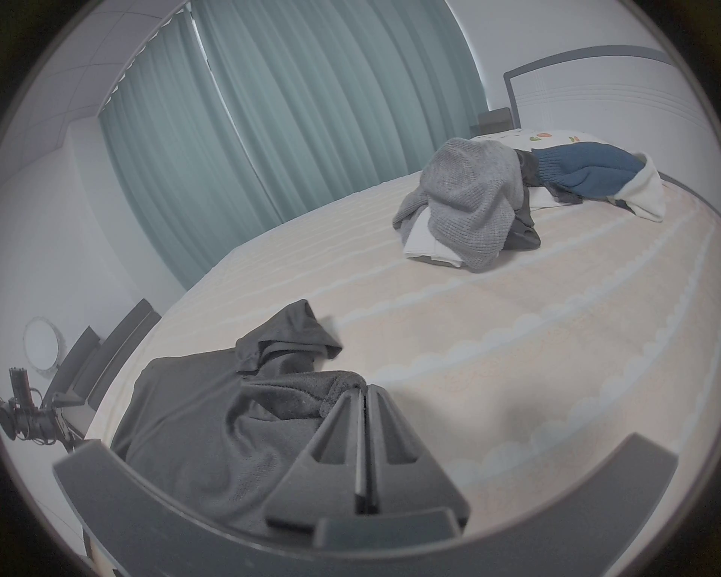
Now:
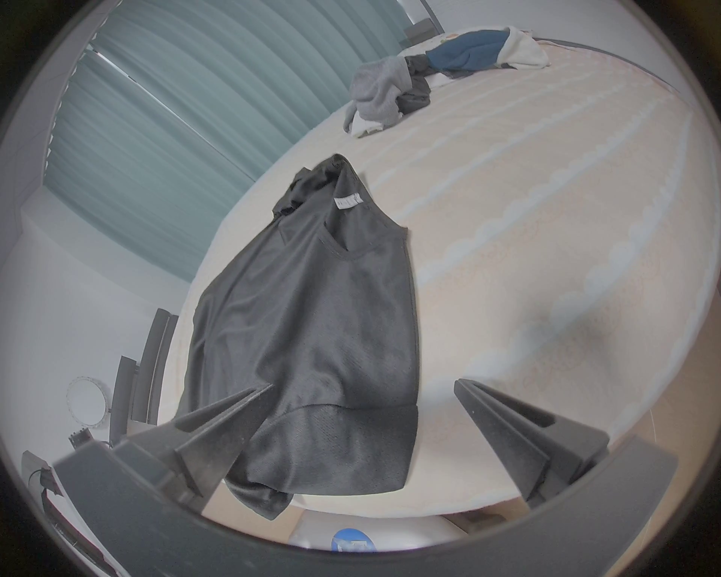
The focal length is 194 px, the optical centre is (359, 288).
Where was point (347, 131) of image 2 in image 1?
[397, 230]
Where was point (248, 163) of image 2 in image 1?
[281, 199]
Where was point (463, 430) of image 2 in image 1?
out of view
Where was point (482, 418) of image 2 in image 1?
on the gripper
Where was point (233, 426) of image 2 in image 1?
on the gripper
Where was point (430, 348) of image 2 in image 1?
out of view
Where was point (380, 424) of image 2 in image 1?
out of view
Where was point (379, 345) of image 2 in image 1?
out of view
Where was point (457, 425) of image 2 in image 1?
out of view
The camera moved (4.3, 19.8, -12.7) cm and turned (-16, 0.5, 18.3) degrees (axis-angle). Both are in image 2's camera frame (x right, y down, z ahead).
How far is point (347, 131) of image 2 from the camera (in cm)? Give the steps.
Same point in image 1: (397, 230)
Lens distortion: too large to triangulate
Depth by eye ≈ 42.5 cm
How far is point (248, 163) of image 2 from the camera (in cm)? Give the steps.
Same point in image 1: (281, 199)
Lens distortion: too large to triangulate
Depth by eye ≈ 122.3 cm
